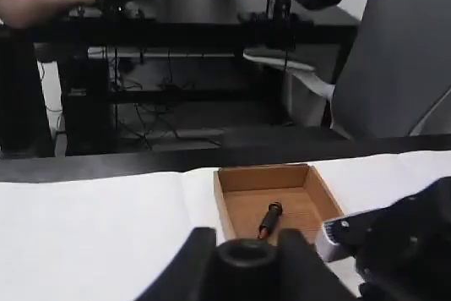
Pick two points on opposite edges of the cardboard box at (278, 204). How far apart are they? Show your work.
Physical span ≈ 15.9 cm
Edge pixels: (218, 207), (336, 202)
Span in pixels = √((336 - 218)² + (207 - 202)²) = 118 px
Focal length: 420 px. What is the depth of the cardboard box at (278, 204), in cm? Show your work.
Distance = focal length × physical span / span in pixels = 420 × 15.9 / 118 = 56.6 cm
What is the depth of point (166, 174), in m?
0.645
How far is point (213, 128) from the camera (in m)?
2.179
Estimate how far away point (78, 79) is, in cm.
171.2
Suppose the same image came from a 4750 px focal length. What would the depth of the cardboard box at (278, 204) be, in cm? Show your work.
Distance = focal length × physical span / span in pixels = 4750 × 15.9 / 118 = 640.0 cm
